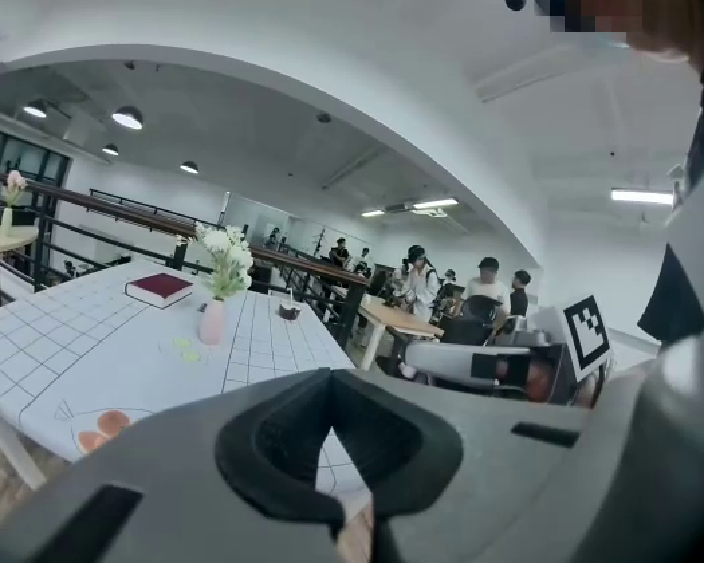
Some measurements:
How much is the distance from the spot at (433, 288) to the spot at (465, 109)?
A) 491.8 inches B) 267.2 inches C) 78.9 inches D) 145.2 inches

C

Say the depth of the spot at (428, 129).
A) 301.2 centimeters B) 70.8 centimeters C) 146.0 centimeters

C

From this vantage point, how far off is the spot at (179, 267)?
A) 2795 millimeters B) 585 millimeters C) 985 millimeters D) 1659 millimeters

C

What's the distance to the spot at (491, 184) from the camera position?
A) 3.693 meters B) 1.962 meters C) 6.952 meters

B

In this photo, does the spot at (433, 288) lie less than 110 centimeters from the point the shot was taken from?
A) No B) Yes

A

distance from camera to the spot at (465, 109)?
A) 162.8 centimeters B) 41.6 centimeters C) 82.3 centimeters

A

